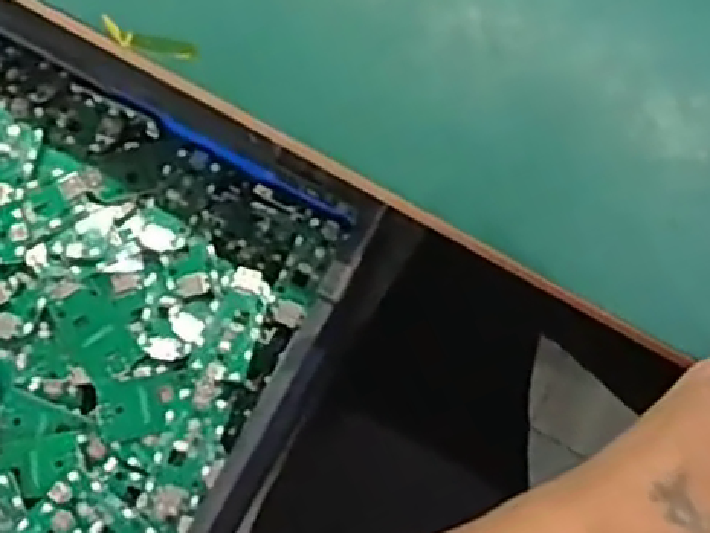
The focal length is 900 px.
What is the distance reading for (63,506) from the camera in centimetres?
47.5

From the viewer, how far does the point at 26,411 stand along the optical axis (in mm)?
494

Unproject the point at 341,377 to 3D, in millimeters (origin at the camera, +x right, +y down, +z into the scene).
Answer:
(-10, 78, 638)

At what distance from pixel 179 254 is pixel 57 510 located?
0.492ft

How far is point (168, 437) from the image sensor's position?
1.584 ft

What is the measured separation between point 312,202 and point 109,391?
6.07 inches

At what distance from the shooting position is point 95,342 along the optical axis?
49.8cm

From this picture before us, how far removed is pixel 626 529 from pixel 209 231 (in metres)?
0.29

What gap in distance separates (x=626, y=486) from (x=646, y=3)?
25.1 centimetres

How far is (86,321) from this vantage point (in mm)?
502

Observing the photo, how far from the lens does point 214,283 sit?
0.51 metres

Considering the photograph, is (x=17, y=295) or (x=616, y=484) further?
(x=17, y=295)

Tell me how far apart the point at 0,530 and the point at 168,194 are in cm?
19.9

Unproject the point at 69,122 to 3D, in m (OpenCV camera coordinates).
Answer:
(-0.167, -0.084, 0.522)

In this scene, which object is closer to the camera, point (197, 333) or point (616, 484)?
point (616, 484)

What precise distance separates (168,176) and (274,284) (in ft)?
0.29

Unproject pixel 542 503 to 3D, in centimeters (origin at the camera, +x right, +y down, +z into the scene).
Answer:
(6.8, 8.6, 32.9)

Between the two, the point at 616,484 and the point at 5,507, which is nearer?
the point at 616,484

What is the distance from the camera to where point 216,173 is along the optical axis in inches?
20.80

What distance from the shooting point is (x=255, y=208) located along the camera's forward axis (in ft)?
1.75

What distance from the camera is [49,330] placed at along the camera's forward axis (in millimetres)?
505
